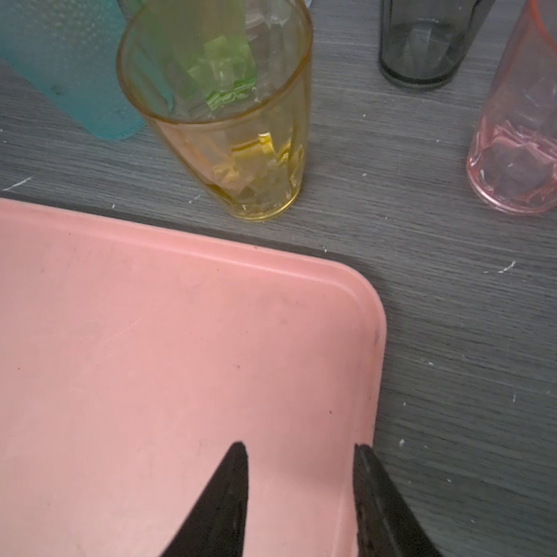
Input: Which lateral direction increases the gripper's distance from the frosted teal tumbler at (56, 39)?
(a) left
(b) right
Output: b
Input: The direction from the frosted teal tumbler at (56, 39) to the salmon-pink tray at (96, 346) in the image: down or up?
(a) up
(b) down
Output: b
Input: Looking across the image horizontally, which side of the salmon-pink tray at (96, 346) are the gripper fingers on?
(a) left
(b) right
Output: b
Input: Does pushing the gripper 6 inches ahead make its fingertips undershoot the salmon-pink tray at (96, 346)?
(a) No
(b) Yes
Output: a
